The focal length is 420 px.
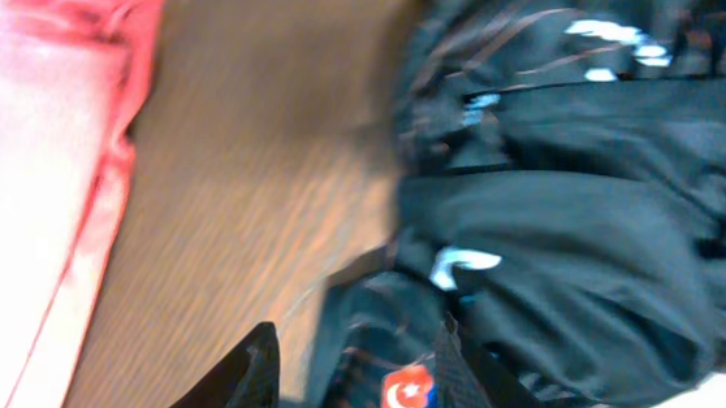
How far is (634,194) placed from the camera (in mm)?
174

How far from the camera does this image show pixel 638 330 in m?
0.167

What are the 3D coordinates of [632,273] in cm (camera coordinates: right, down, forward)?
(10.5, 2.7, 16.5)

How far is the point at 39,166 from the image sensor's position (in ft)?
0.775

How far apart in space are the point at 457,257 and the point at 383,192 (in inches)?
2.80

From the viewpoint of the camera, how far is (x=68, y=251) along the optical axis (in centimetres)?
24.7

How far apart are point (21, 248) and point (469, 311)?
25.5 centimetres

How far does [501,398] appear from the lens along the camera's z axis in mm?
62

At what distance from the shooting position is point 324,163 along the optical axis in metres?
0.241

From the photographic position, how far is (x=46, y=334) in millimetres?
252

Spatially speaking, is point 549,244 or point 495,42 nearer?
point 549,244

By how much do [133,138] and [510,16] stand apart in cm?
22.6

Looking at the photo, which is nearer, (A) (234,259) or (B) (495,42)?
(B) (495,42)

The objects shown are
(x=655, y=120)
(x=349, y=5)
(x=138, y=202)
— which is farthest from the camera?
(x=138, y=202)

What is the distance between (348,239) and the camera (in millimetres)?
239

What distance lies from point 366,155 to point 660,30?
147mm

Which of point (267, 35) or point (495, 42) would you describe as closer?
point (495, 42)

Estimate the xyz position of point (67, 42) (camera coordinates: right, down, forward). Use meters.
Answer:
(-0.166, -0.091, 0.231)

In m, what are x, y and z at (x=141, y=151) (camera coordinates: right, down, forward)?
(-0.138, -0.033, 0.259)

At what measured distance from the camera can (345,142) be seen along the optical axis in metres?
0.239

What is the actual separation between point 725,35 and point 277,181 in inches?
8.88

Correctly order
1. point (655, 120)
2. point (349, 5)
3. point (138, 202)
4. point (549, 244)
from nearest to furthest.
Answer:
point (549, 244) < point (655, 120) < point (349, 5) < point (138, 202)

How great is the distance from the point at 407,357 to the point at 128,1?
261mm
